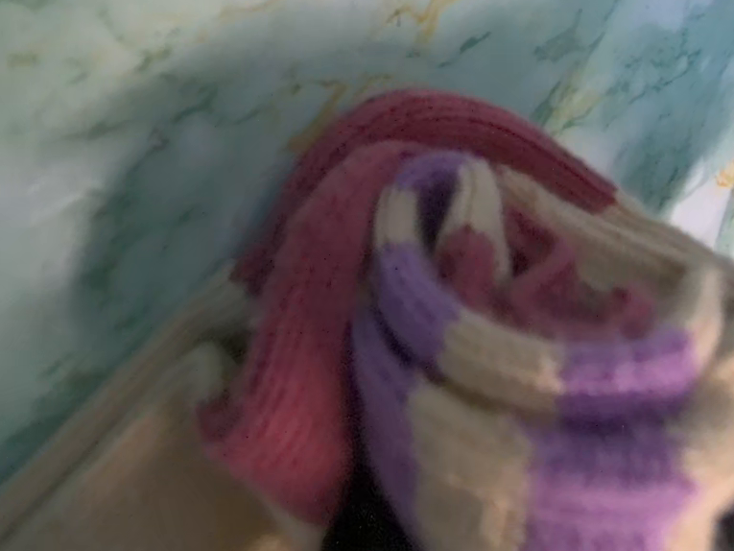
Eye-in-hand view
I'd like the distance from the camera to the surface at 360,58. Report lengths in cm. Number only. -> 8.5
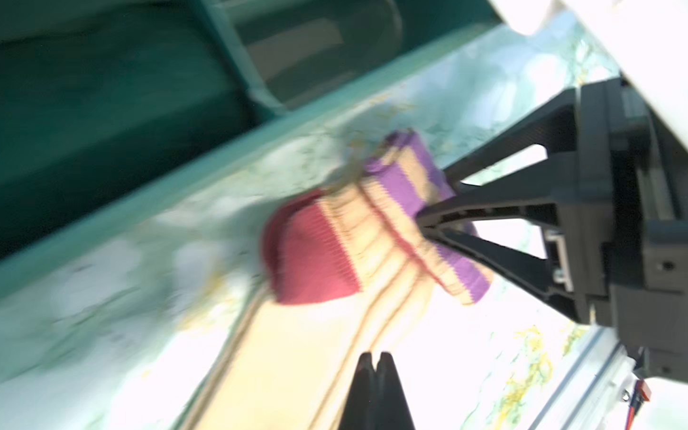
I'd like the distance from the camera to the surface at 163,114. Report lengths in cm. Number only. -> 8.9
